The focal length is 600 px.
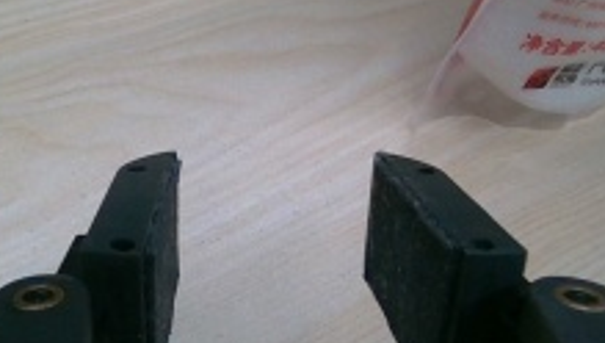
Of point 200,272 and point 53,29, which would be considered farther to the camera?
point 53,29

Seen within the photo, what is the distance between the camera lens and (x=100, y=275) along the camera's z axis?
0.076 metres

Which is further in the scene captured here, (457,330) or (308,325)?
(308,325)

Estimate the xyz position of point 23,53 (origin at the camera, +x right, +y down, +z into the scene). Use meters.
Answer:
(-0.087, -0.037, 0.179)

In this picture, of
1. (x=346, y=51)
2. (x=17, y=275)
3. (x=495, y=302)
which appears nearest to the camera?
(x=495, y=302)

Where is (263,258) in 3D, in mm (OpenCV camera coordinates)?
(-11, 23, 157)

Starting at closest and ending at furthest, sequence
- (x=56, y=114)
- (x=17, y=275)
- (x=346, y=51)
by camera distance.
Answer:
(x=17, y=275), (x=56, y=114), (x=346, y=51)

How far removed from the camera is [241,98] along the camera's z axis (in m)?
0.189

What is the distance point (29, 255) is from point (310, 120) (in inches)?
3.65

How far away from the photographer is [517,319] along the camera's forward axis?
8.1cm

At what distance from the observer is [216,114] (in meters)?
0.183

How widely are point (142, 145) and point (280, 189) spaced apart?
0.137 feet

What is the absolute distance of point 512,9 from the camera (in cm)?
16.6

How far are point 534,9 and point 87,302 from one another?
140 millimetres

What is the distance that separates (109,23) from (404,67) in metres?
0.101

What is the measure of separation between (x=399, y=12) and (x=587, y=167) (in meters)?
0.084

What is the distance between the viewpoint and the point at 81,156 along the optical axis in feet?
0.535

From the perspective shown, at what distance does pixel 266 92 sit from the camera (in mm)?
193

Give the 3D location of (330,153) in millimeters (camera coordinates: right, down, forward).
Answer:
(8, -5, 184)

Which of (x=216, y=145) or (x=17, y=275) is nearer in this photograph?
(x=17, y=275)

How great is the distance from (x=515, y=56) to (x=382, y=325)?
8.5cm

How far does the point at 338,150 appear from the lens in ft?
0.607

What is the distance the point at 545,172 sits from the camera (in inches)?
7.82
